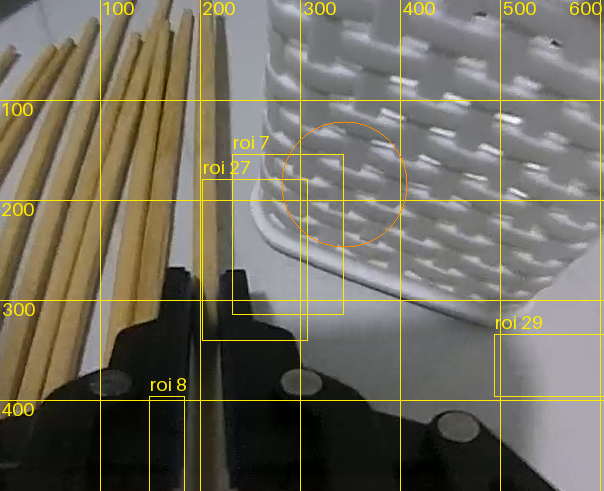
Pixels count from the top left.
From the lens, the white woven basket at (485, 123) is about 9.1cm away.
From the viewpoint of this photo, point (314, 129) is 11.0cm away.
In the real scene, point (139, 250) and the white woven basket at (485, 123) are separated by 10.8cm, point to point.
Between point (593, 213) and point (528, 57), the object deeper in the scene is point (593, 213).
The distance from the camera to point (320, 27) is 8.5cm.
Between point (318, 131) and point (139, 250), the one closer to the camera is point (318, 131).
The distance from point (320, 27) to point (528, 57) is 3.7cm.
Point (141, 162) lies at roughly 16.5cm from the camera.
